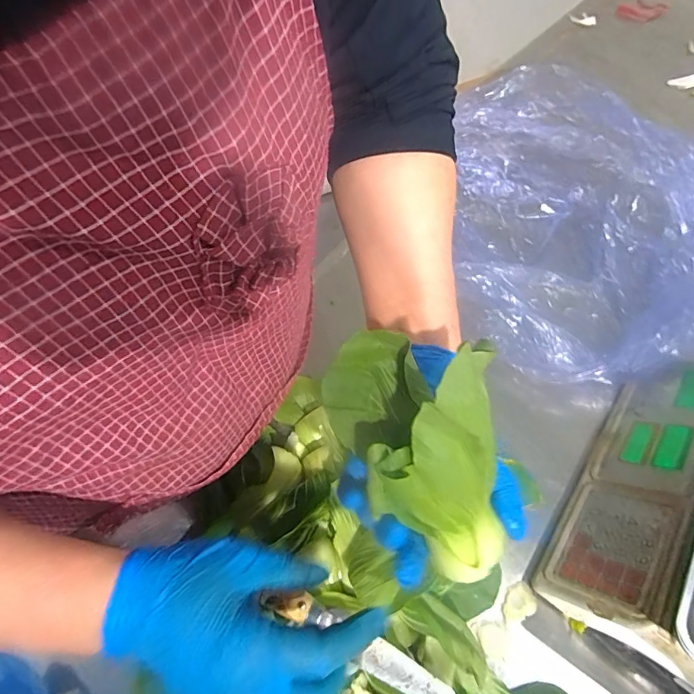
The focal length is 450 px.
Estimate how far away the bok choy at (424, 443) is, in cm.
27.8
